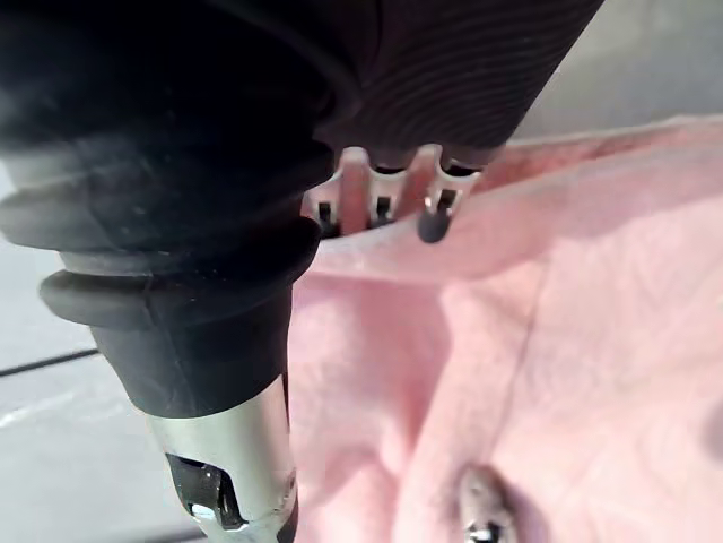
### I'm trying to tell which is farther from the camera, the surface at x=145, y=404 or the surface at x=497, y=526.
a) the surface at x=497, y=526
b) the surface at x=145, y=404
a

### I'd like the distance from the camera to the surface at x=374, y=19.
a) 7 cm
b) 3 cm
c) 11 cm
d) 5 cm
d

### In this image, which is closer: the surface at x=264, y=523 or the surface at x=116, y=368?
a) the surface at x=264, y=523
b) the surface at x=116, y=368
b

### Which has the lower depth value, the surface at x=681, y=294 or the surface at x=153, y=96?
a) the surface at x=153, y=96
b) the surface at x=681, y=294
a

### What is the true 3D distance from the surface at x=374, y=19 to the surface at x=116, y=368?
a) 7 cm
b) 4 cm
c) 13 cm
a

